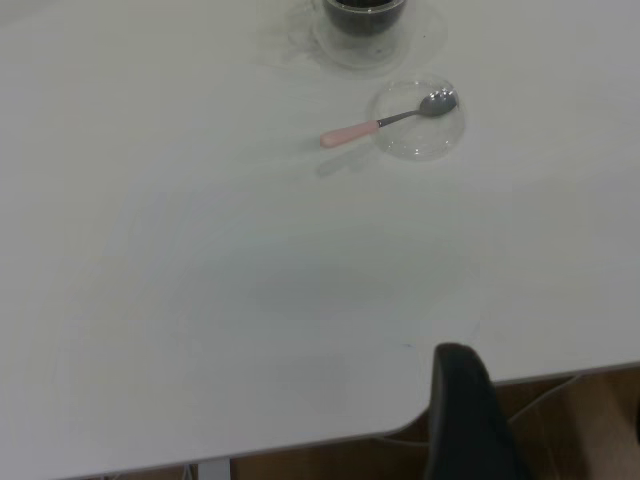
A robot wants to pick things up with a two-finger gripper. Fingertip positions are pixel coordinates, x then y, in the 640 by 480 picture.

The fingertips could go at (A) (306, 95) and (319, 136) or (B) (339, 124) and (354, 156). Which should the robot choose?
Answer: B

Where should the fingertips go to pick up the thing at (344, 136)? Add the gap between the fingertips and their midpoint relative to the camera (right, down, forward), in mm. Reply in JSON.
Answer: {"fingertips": [[344, 120], [359, 158]], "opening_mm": 43, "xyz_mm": [22, -98, 548]}

